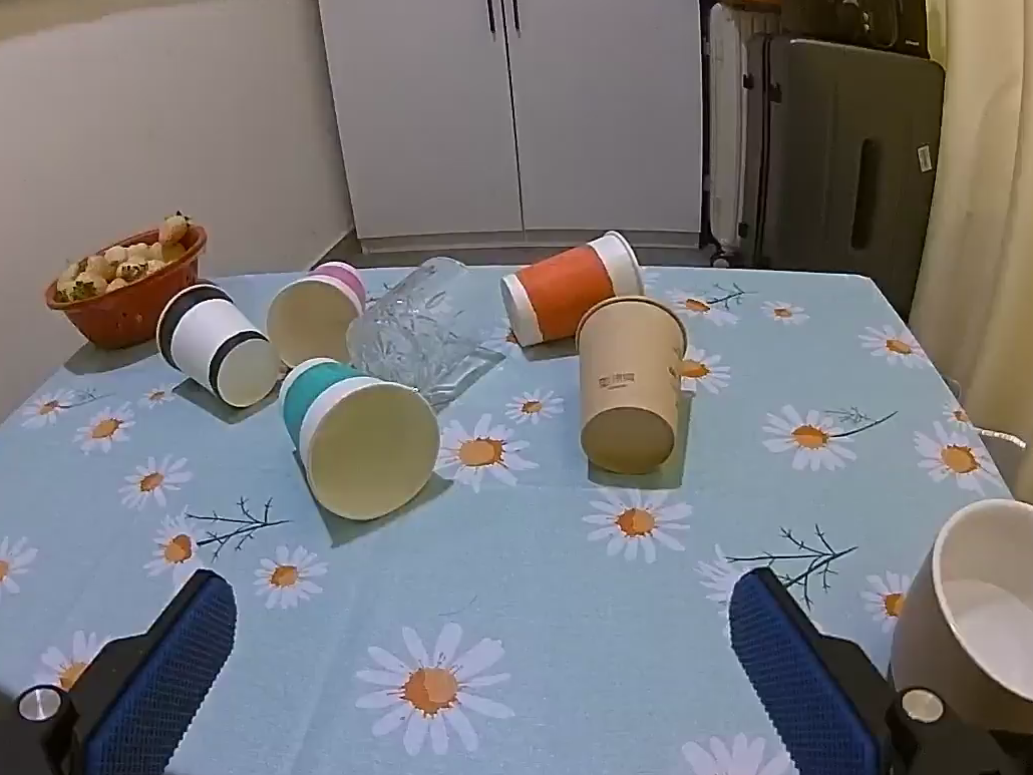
If a robot correctly reported which side of the tan cup near x=633, y=341 the teal-sleeved cup near x=365, y=435 is on, what did it report, left or right?

left

Which object has less sideways clearance from the picture's right border, the teal-sleeved cup near x=365, y=435 or the tan cup near x=633, y=341?

the tan cup

